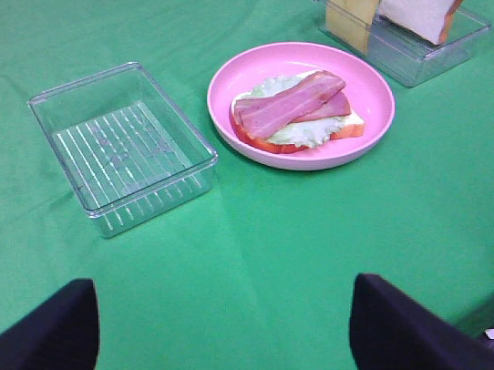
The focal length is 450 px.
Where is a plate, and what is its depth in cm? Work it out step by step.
Position in the image: (368, 93)
Opposite edges: (208, 106), (394, 106)
Size in the image = 394 - 208 = 186 px
True size ≈ 20.9 cm
Distance = focal length * true size / size in the image = 450 * 20.9 / 186 = 50.6 cm
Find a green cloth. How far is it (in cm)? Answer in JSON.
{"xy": [225, 293], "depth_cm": 39.2}
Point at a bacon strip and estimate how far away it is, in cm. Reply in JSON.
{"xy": [263, 118], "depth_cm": 49.5}
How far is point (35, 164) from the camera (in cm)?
49.8
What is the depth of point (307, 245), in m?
0.423
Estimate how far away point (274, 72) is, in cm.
58.0
